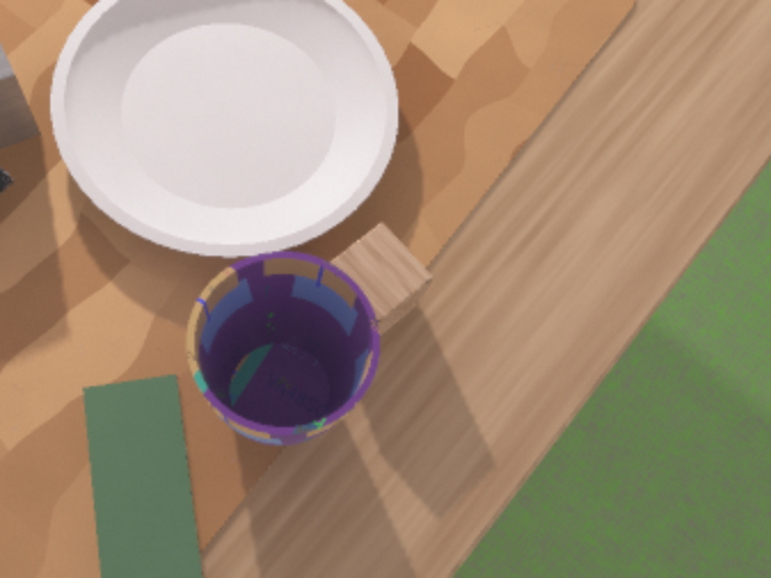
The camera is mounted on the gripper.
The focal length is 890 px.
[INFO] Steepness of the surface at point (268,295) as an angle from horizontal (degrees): 82 deg
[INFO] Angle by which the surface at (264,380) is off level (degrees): 0 deg
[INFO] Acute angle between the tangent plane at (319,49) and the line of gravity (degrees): 70 deg
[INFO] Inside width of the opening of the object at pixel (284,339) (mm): 52 millimetres
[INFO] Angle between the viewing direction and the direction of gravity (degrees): 22 deg
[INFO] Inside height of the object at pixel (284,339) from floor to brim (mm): 60 millimetres
